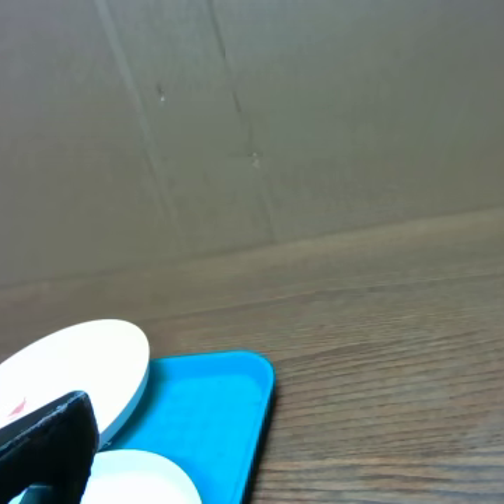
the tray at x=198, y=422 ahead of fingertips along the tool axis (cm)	19.9
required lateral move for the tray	left
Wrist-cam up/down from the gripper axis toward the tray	down
